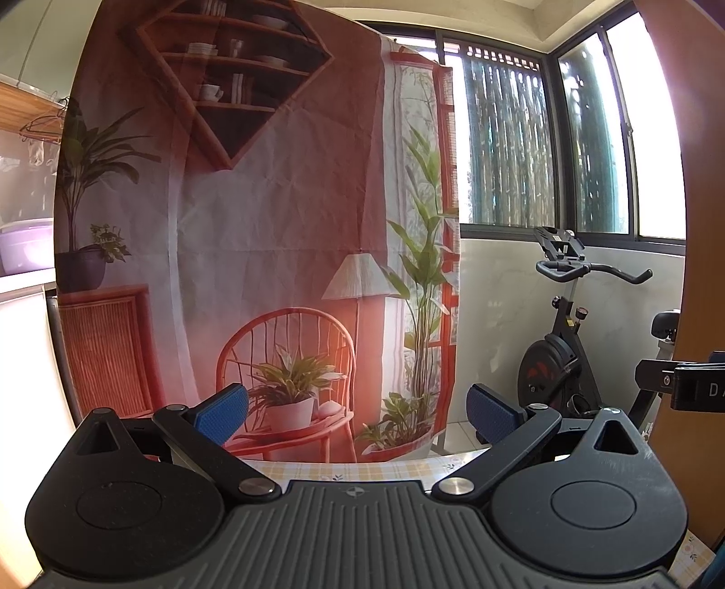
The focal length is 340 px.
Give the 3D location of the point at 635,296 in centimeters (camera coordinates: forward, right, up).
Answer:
(109.1, 120.3, 4.8)

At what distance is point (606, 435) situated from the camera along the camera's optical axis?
0.076 metres

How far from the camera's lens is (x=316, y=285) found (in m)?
0.858

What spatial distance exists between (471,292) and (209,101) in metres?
1.403

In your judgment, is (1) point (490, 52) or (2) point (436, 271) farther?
(1) point (490, 52)

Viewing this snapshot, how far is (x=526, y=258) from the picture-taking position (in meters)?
1.607

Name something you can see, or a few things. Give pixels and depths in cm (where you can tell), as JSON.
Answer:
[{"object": "brown wooden panel", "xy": [707, 226]}, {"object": "bench", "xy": [344, 471], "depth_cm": 67.3}, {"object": "printed backdrop", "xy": [281, 217], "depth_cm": 77.4}]

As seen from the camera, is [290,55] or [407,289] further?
[407,289]

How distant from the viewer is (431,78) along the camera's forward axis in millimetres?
1035

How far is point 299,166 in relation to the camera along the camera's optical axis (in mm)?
780

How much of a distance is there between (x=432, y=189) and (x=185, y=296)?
84.7 cm

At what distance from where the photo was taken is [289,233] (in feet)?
2.595

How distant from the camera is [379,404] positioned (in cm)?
108.5

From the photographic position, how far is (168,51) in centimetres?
51.8

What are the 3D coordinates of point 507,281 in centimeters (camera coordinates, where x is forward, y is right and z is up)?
(161.9, 77.9, 13.4)

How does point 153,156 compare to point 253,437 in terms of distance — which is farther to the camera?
point 253,437

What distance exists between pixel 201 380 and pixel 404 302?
64.7 cm

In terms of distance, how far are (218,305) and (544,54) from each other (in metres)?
2.358
